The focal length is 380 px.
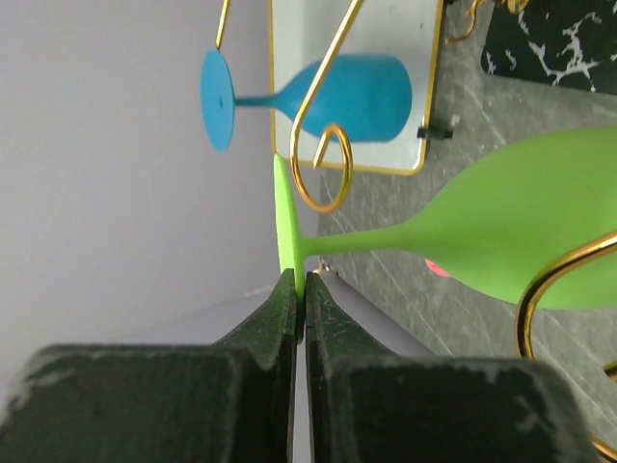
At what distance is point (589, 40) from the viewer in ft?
0.991

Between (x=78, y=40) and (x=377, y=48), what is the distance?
35.3 centimetres

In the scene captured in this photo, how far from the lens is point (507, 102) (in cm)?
38.6

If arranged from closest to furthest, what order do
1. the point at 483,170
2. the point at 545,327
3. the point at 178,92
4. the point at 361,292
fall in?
the point at 483,170 < the point at 545,327 < the point at 178,92 < the point at 361,292

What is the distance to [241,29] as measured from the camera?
53.4 centimetres

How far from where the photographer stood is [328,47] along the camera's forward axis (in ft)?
1.513

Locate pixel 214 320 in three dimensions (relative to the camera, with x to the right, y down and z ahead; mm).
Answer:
(-161, 151, 654)

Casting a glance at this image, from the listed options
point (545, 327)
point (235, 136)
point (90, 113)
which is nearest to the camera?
point (545, 327)

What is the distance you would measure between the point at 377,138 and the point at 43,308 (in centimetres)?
51.5

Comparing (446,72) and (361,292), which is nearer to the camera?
(446,72)

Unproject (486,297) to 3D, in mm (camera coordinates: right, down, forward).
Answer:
(218, 78, 458)

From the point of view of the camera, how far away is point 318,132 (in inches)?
12.89

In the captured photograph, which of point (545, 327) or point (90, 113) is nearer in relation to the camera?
point (545, 327)

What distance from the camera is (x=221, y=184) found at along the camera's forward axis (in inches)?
24.08

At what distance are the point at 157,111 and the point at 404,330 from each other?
51.4 cm

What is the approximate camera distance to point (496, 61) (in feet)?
1.208

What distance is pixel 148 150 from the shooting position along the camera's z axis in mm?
532

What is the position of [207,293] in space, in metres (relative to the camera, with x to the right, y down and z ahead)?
(-0.179, 0.107, 0.677)

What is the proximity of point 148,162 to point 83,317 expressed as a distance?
0.845ft

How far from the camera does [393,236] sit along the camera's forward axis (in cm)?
15.1

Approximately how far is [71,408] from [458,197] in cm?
14.3

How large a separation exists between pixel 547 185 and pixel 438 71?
366 mm

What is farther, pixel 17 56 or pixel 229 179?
pixel 229 179
